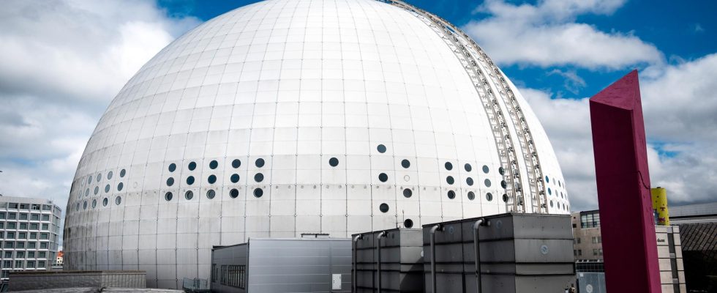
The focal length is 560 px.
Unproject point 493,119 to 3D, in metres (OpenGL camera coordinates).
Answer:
(9.49, 1.93, -39.12)

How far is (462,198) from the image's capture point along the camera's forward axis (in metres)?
34.4

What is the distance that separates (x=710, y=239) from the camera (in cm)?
6406

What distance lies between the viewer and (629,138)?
43.9 feet

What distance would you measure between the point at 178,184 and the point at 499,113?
22235mm

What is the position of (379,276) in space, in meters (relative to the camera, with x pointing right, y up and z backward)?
(0.96, -6.00, -25.70)

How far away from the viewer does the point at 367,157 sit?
111 ft

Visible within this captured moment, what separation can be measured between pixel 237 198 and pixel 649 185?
24.3m

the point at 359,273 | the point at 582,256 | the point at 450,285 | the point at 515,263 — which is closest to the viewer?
the point at 515,263

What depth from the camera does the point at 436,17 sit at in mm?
47656

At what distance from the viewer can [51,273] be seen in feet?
118

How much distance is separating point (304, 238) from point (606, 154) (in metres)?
20.3

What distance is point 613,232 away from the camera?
13.6 metres

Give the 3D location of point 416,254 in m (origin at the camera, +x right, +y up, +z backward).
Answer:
(2.48, -4.60, -23.73)

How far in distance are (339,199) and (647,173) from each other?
2072 cm

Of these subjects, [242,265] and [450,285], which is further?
[242,265]

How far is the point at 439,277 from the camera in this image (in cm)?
1998

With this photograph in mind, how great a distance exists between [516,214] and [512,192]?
20.7 metres

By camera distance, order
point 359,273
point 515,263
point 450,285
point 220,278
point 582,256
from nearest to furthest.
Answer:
point 515,263
point 450,285
point 359,273
point 220,278
point 582,256

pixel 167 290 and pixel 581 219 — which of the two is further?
pixel 581 219

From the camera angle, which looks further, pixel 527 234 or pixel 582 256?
pixel 582 256

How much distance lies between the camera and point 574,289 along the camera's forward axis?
22.8 meters

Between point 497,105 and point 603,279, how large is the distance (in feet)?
52.3
